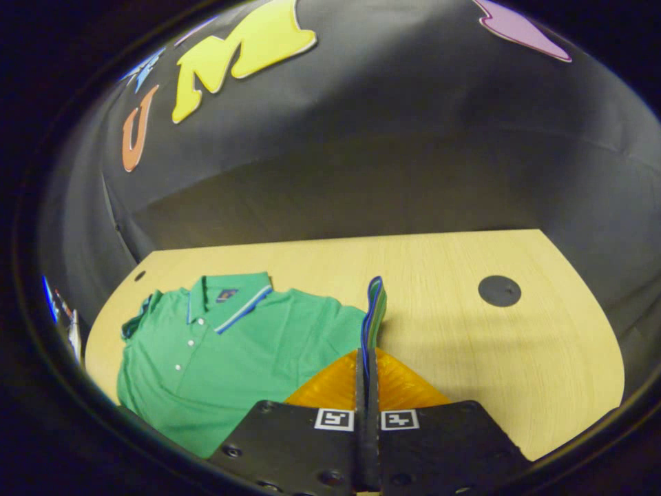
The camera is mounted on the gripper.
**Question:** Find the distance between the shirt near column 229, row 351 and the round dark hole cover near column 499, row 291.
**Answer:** About 31.7 cm

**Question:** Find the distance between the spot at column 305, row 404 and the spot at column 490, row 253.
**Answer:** About 29.6 cm

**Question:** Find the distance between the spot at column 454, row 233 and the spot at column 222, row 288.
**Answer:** About 38.3 cm

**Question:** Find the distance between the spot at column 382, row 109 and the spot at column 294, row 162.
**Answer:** About 14.0 cm

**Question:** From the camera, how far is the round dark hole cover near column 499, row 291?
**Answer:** About 18.9 cm

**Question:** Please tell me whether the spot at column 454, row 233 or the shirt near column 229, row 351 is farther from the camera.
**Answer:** The spot at column 454, row 233

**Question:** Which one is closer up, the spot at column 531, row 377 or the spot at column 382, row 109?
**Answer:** The spot at column 531, row 377

